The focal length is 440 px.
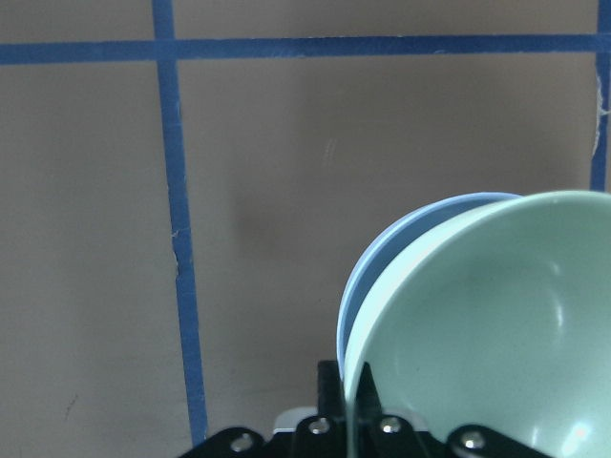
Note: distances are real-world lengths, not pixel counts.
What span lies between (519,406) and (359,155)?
0.141m

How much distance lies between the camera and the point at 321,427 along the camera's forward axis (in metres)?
0.111

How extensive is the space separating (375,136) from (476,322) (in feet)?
0.373

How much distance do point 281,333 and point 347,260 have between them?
0.056 metres

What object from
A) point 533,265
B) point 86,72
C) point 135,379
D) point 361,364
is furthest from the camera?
point 135,379

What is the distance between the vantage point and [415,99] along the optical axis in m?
0.240

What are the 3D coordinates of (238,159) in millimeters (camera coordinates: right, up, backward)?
(-37, 38, -235)

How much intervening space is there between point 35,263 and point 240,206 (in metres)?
0.111

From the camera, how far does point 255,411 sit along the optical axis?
0.848 ft

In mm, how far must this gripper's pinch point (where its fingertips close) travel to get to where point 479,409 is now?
62

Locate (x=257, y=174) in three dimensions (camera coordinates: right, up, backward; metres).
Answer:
(-0.027, 0.030, -0.237)

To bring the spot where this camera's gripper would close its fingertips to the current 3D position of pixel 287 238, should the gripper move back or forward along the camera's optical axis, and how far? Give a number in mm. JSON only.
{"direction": "forward", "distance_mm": 84}

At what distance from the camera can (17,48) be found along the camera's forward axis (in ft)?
0.706

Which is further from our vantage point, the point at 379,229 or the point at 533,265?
the point at 379,229

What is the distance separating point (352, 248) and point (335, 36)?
0.371ft

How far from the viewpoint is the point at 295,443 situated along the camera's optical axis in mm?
108

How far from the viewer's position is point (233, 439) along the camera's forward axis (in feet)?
0.345

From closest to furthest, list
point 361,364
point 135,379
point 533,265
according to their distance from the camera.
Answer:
point 361,364, point 533,265, point 135,379

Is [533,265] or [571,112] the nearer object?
[533,265]

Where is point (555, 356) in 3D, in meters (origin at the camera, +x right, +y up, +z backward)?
(0.099, -0.050, -0.177)

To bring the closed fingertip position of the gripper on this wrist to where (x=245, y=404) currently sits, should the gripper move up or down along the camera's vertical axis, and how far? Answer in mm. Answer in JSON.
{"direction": "down", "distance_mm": 43}

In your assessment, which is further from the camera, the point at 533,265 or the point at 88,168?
the point at 88,168

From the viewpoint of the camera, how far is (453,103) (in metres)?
0.243

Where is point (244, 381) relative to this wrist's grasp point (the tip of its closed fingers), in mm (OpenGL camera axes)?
(-49, -29, -95)

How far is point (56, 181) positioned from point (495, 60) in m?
0.241

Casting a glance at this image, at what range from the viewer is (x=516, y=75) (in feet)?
0.801

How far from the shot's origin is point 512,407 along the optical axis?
0.179 m
